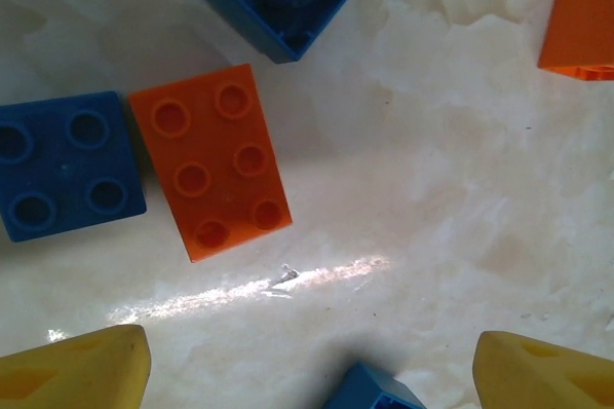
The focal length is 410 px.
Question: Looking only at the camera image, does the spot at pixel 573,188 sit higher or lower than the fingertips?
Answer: higher

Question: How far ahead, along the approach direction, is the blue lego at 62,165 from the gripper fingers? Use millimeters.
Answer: 18 mm

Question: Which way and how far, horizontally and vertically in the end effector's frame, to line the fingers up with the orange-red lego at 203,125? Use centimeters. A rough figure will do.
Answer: 3 cm left, 4 cm up

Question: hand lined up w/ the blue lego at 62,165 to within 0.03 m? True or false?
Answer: false

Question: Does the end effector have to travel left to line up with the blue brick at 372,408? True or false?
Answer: false

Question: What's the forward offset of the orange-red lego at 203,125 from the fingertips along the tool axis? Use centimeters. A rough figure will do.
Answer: 3 cm

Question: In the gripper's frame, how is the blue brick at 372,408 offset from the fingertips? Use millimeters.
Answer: 22 mm right, 63 mm down, 31 mm forward

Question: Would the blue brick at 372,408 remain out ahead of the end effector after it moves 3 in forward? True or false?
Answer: false

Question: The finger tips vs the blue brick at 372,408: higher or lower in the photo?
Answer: higher

